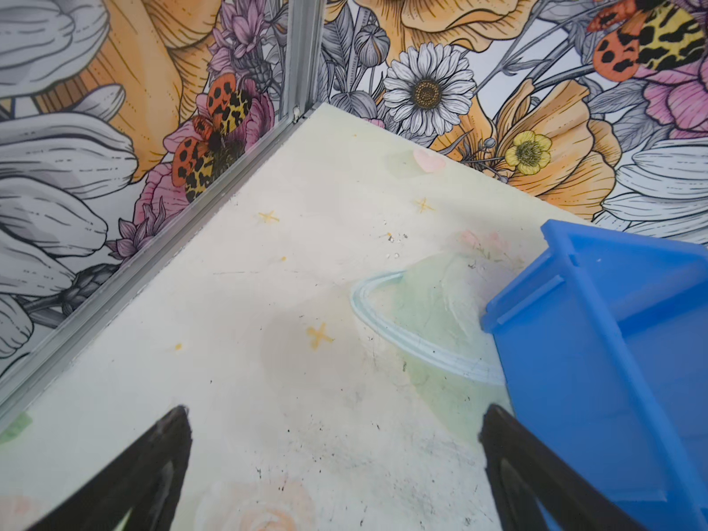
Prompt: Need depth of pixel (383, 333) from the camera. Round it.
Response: 28 centimeters.

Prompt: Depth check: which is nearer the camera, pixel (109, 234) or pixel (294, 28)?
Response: Pixel (109, 234).

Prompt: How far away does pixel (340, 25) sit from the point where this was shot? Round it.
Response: 41 centimeters.

